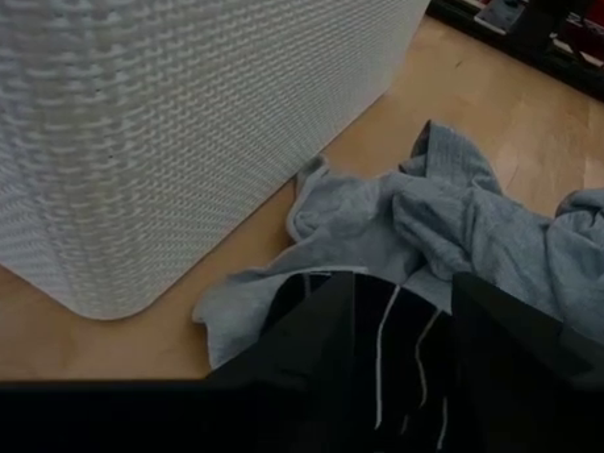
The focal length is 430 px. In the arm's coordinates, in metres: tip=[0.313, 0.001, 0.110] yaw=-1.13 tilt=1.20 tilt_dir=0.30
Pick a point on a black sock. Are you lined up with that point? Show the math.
Black sock: at (403, 335)
Going straight down, the gripper lands at: (304, 445)
Error right in the image ≈ 0.030 m
Error up in the image ≈ 0.036 m
Image right, in the arm's axes = (cos(yaw), sin(yaw)) = (cos(-1.13), sin(-1.13)) = (0.427, -0.904)
Image up, in the arm's axes = (-sin(yaw), cos(yaw)) = (0.904, 0.427)
Move = error right × image right + error up × image up = 0.030 × (0.427, -0.904) + 0.036 × (0.904, 0.427) = (0.045, -0.012) m
New position = tip + move = (0.313, 0.001) + (0.045, -0.012) = (0.358, -0.011) m
Length of the move = √(0.045² + (-0.012)²) = 0.047 m
Lined up (within 0.02 m)? 0.047 ≥ 0.02, so no
